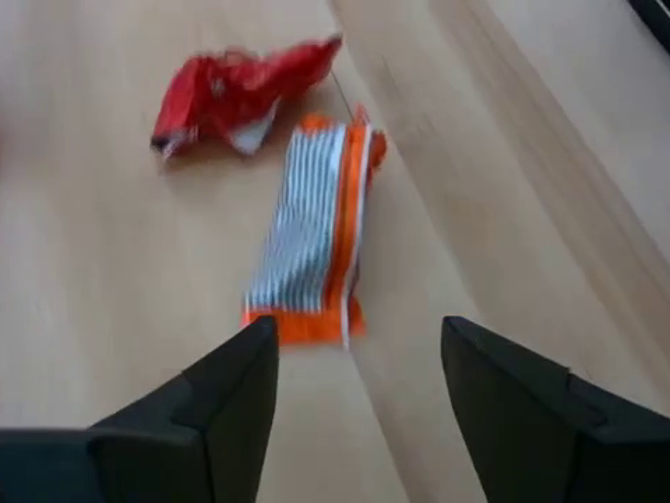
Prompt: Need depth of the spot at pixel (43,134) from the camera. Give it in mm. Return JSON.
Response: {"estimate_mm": 164}

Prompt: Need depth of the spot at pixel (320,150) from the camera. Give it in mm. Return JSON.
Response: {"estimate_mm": 146}

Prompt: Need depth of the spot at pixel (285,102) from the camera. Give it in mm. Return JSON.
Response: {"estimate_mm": 179}

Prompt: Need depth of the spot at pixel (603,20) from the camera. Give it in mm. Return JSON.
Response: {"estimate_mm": 214}

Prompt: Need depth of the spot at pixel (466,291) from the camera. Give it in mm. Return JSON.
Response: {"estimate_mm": 159}

